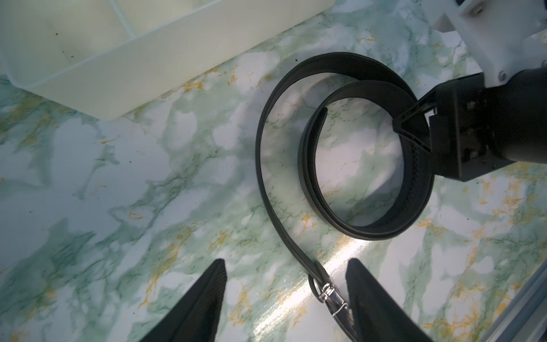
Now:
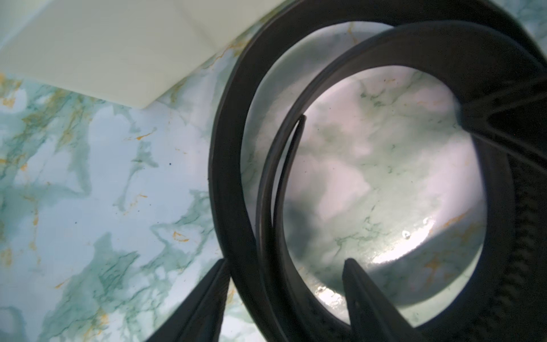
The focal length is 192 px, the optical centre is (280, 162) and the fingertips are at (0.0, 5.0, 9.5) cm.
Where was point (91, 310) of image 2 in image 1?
[37, 288]
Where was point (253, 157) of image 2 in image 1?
[196, 157]
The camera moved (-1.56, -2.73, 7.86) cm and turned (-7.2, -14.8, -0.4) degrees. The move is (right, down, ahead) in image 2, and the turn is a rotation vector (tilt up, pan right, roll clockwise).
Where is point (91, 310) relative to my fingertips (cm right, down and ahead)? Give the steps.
In image 1: (37, 288)
Lens distortion: small
Corrected for the turn = (37, 288) rotated by (7.2, 14.8, 0.4) degrees = (144, 232)
Parallax in y = 232 - 310 = -78 px
Pixels from centre = 232 - 162 = 70 px
Depth = (focal length × move down - pixels from centre × move ahead) / parallax = (192 × (-2.73) - 70 × 7.86) / (-78) = (-524.16 - 550.2) / (-78) = -1074.36 / (-78) = 13.8 cm
Right of the camera ≈ -13.7 cm
Down from the camera ≈ 10.0 cm
From the fingertips = (right, down, depth) - fingertips = (-13.7, 10.0, 13.8) - (0.0, 5.0, 9.5) = (-13.7, 5.0, 4.3) cm
Would closing now pinch that exact spot? no
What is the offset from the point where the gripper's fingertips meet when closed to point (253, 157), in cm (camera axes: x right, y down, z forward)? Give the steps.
In image 1: (196, 157)
Lens distortion: small
Corrected for the turn = (196, 157) rotated by (7.2, 14.8, 0.4) degrees = (250, 133)
Parallax in y = 133 - 157 = -24 px
Pixels from centre = 133 - 162 = -29 px
Depth = (focal length × move down - pixels from centre × move ahead) / parallax = (192 × (-2.73) - (-29) × 7.86) / (-24) = (-524.16 - (-227.94)) / (-24) = -296.22 / (-24) = 12.3 cm
Right of the camera = (x - centre x) × depth / focal length = (253 - 280) × 12.3 / 192 = -1.7 cm
Down from the camera = (y - centre y) × depth / focal length = (157 - 162) × 12.3 / 192 = -0.3 cm
From the fingertips = (right, down, depth) - fingertips = (-1.7, -0.3, 12.3) - (0.0, 5.0, 9.5) = (-1.7, -5.3, 2.8) cm
Would closing now pinch that exact spot? no
